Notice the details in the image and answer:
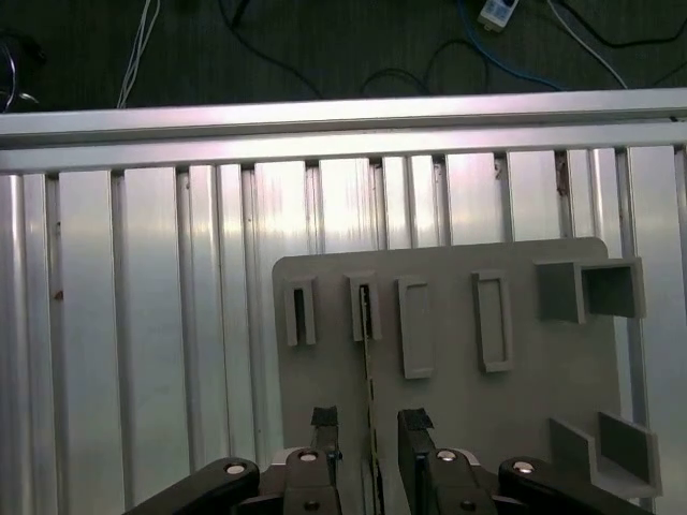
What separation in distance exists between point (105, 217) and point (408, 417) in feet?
0.719

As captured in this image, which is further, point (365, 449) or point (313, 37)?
point (313, 37)

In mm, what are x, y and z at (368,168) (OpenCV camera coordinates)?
(16, -59, 266)

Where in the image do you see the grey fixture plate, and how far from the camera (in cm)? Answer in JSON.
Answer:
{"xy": [484, 428], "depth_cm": 25.4}

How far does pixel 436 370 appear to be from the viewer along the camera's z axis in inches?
9.99

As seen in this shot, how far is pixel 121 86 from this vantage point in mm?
1109

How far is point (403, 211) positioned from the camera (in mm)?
265

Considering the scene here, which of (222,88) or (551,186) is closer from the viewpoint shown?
(551,186)

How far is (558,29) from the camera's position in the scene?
3.752 ft

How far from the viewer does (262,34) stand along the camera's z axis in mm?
1121

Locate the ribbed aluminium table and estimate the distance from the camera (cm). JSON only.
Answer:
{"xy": [141, 344], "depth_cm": 25.6}

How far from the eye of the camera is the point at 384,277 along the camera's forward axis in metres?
0.254

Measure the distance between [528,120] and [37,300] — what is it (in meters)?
0.328

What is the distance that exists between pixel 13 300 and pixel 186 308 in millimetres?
103

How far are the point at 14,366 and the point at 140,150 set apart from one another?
0.150 m

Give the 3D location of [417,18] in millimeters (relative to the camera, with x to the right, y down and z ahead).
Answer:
(198, -657, 1132)

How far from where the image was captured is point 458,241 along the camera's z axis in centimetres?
26.4

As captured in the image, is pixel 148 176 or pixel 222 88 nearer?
pixel 148 176

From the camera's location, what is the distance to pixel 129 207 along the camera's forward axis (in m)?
0.258
